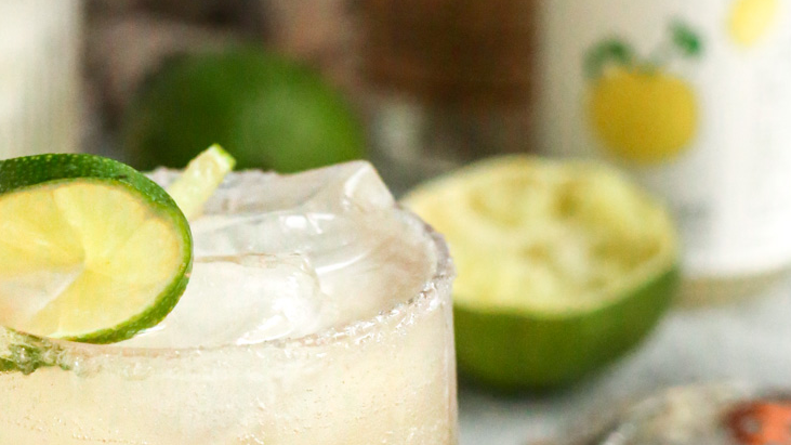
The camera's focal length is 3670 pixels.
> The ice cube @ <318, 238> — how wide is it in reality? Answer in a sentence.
Side to side, the width of the ice cube @ <318, 238> is about 3.5 centimeters.
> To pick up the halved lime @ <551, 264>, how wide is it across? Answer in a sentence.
A grasp on the halved lime @ <551, 264> requires a jaw opening of about 4.9 centimeters.
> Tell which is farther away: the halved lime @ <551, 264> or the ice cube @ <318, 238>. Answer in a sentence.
When the halved lime @ <551, 264> and the ice cube @ <318, 238> are compared by camera distance, the farther is the halved lime.
